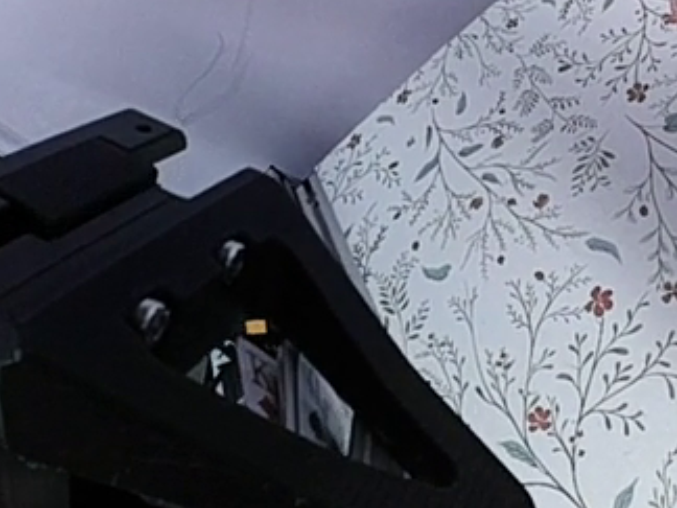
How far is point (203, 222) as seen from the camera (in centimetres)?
11.4

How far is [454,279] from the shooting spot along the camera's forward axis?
1.601 feet

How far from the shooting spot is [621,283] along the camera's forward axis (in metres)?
0.39

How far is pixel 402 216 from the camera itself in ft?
1.85

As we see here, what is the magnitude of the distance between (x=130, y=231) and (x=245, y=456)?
0.132ft

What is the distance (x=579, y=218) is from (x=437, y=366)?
13.3cm

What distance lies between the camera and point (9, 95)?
0.66 metres

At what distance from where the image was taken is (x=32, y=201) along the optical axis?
101 millimetres

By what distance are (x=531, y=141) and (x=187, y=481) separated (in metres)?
0.46

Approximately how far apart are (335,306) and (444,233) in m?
0.41

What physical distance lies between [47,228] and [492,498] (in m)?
0.08

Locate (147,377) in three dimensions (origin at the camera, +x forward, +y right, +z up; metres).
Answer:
(0.088, -0.025, -0.015)

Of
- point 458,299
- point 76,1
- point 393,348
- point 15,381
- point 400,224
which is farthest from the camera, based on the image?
point 76,1

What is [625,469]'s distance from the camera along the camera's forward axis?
328mm

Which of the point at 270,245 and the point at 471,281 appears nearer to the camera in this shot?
the point at 270,245

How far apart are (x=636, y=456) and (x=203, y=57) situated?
0.55m

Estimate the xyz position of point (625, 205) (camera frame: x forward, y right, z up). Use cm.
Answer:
(41.6, 17.6, 3.3)

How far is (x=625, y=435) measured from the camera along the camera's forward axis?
33.9 centimetres

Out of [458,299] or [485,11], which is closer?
[458,299]

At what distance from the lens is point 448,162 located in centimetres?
56.3

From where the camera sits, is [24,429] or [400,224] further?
[400,224]

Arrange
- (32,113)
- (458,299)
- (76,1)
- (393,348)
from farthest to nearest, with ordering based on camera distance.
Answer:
(32,113) → (76,1) → (458,299) → (393,348)

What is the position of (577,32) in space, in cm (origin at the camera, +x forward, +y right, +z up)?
(53.7, 19.0, 18.2)
